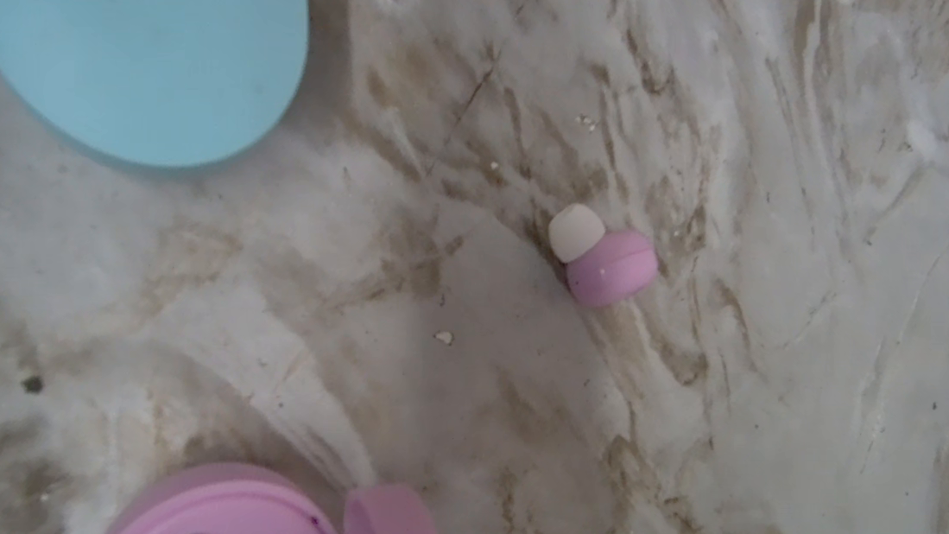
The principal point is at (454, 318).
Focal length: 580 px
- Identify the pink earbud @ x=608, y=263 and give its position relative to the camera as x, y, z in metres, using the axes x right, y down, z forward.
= (0.035, -0.013, 0.128)
